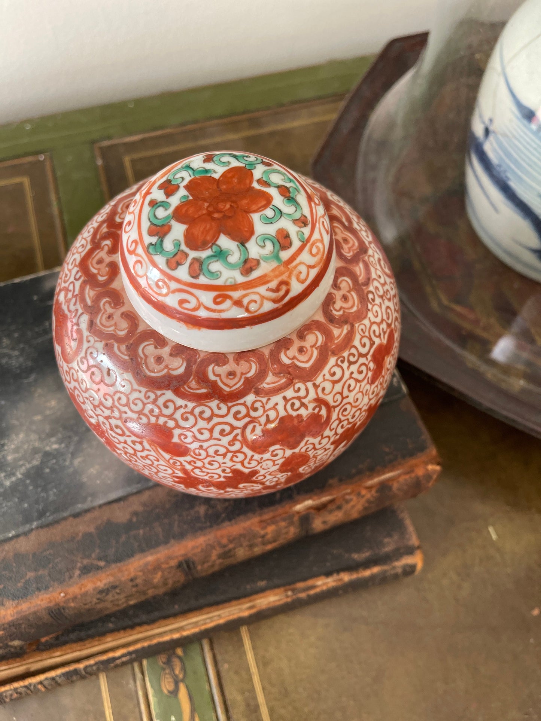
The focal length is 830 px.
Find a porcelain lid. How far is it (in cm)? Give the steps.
Pixel: (226, 251)
Edges: (120, 255), (333, 248)
Apparent size = sqrt((333 - 120)^2 + (255 - 248)^2) = 213 px
Physical size ≈ 7.5 cm
Depth = focal length * physical size / apparent size = 830 * 7.5 / 213 = 29.2 cm
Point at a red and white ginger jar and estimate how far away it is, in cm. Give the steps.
Pixel: (226, 325)
Edges: (56, 305), (397, 348)
Apparent size = sqrt((397 - 56)^2 + (348 - 305)^2) = 344 px
Physical size ≈ 12.8 cm
Depth = focal length * physical size / apparent size = 830 * 12.8 / 344 = 30.9 cm
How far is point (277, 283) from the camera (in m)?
0.289
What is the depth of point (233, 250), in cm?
28.7
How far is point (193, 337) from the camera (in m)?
0.297
